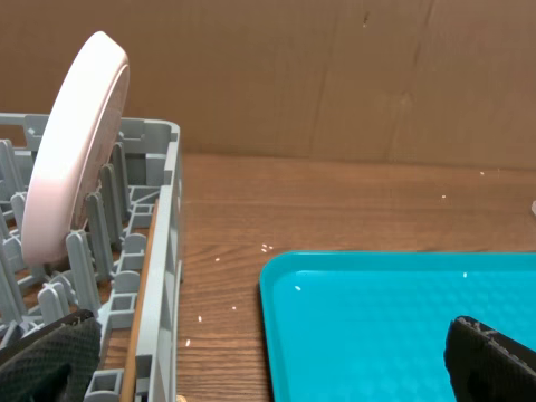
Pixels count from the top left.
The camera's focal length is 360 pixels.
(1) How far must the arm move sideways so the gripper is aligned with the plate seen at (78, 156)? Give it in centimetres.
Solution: 12.0 centimetres left.
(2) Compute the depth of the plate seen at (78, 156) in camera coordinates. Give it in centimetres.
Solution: 22.3 centimetres.
